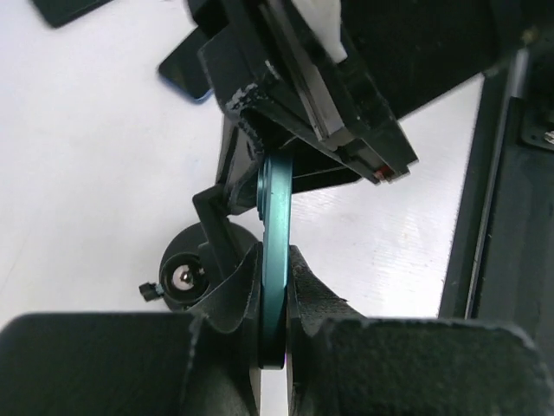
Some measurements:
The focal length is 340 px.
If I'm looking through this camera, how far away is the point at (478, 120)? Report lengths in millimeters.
Maybe 396 millimetres.

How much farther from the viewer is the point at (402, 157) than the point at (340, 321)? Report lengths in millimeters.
89 millimetres more distance.

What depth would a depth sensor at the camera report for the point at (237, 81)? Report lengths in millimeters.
The camera is 91 millimetres from the point at (237, 81).

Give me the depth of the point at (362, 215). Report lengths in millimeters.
The point at (362, 215) sits about 371 millimetres away.

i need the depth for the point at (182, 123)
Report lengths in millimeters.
389 millimetres.

